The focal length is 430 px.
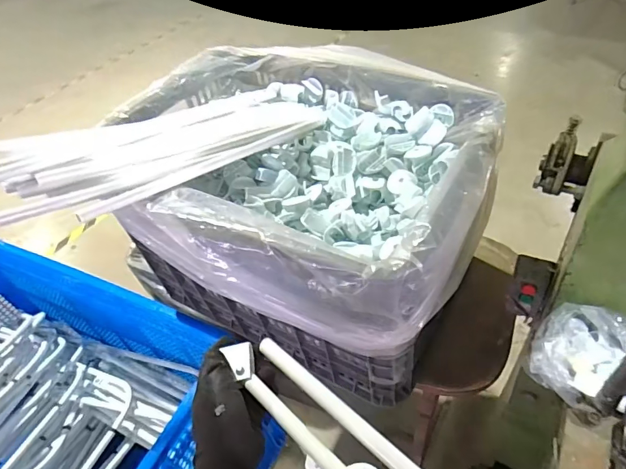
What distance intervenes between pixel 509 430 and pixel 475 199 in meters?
0.789

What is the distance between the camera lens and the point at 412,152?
2.313ft

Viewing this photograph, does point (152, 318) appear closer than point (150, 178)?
No

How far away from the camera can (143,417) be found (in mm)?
1201

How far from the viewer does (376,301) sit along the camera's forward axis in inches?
19.50

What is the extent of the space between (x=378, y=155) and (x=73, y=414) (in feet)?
3.652

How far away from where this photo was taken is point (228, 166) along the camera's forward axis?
75.1 cm

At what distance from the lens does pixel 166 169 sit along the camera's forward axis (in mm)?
669

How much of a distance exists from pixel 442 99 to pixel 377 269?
1.339 feet

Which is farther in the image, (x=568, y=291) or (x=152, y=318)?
(x=152, y=318)

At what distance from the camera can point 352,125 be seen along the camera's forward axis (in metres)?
0.807

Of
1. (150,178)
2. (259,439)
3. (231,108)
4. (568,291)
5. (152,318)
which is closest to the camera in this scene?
(259,439)

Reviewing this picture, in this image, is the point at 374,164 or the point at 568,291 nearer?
the point at 568,291

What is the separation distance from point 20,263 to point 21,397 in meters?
0.455

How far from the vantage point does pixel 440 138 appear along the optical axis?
0.700m

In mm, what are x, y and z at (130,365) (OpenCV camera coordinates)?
(-522, 378, 1283)

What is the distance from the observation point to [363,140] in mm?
749

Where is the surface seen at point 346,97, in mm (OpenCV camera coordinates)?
(66, -265, 835)

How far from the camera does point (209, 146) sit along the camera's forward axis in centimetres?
73.2

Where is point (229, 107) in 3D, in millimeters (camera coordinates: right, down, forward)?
(-154, -238, 821)

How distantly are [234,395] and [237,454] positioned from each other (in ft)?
0.168

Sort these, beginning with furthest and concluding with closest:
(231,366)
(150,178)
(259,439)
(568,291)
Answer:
1. (150,178)
2. (568,291)
3. (231,366)
4. (259,439)

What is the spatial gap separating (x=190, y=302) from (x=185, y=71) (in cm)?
47.3
